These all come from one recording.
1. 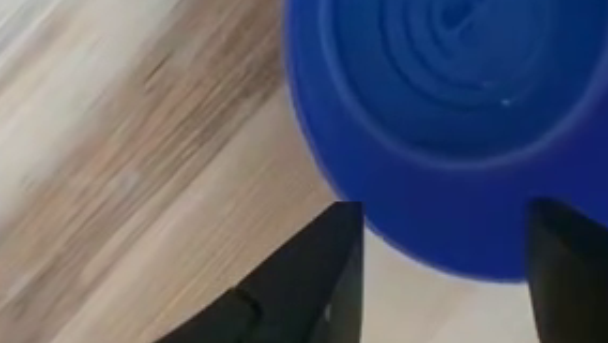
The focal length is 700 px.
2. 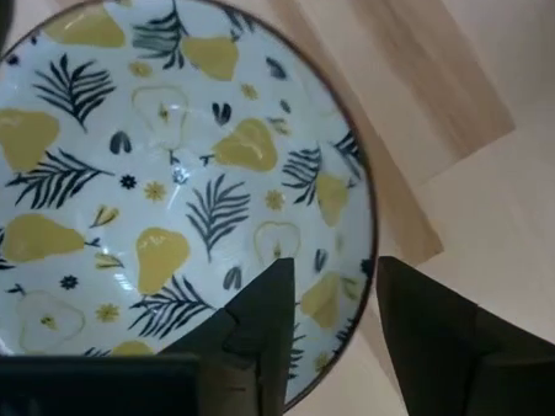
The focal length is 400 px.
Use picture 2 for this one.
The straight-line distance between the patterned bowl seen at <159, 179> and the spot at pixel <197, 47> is 59 mm.
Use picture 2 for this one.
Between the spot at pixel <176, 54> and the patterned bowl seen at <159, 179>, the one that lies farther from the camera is the patterned bowl seen at <159, 179>.
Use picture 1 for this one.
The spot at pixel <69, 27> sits 170 mm from the camera.
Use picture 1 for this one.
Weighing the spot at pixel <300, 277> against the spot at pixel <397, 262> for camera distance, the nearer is the spot at pixel <300, 277>.
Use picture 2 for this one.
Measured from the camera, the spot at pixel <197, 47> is 117 mm away.
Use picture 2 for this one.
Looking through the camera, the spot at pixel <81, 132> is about 141 mm away.
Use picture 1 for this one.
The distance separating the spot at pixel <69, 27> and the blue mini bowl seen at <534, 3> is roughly 122 mm.
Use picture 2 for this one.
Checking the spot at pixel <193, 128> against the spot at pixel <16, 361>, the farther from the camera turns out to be the spot at pixel <193, 128>.
